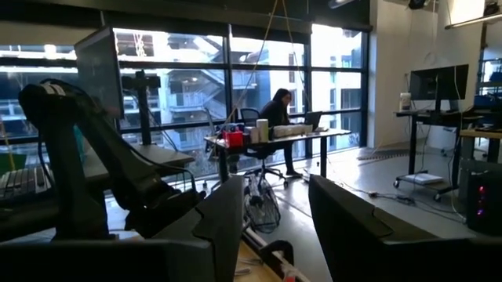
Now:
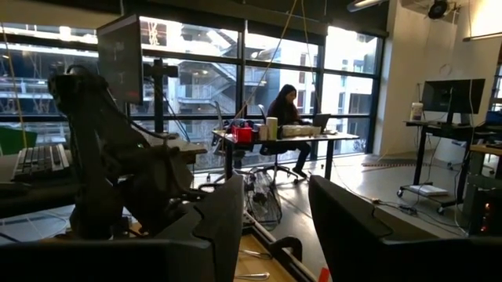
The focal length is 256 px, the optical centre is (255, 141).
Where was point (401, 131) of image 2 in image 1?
[392, 123]
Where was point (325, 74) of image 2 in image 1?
[313, 72]
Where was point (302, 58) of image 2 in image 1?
[290, 58]
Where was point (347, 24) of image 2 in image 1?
[330, 21]
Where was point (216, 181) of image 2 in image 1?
[212, 187]
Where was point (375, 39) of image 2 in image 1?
[360, 34]
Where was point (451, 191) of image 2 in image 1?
[446, 177]
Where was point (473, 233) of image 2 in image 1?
[471, 219]
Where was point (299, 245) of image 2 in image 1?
[289, 248]
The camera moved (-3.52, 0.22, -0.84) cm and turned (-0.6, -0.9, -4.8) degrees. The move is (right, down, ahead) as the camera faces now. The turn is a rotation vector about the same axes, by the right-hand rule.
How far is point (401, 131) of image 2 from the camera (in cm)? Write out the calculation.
Match in image 1: (392, 123)
Lens distortion: small
With the camera's turn undone = (392, 123) rotated by (0.6, 0.9, 4.8) degrees = (398, 132)
Disparity in x = 398 - 401 = -3 px, too small to triangulate
Estimated depth ≈ 464.3 cm
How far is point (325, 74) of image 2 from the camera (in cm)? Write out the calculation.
Match in image 1: (313, 72)
Lens distortion: small
With the camera's turn undone = (313, 72) rotated by (0.6, 0.9, 4.8) degrees = (323, 74)
Disparity in x = 323 - 325 = -2 px, too small to triangulate
Estimated depth ≈ 407.3 cm
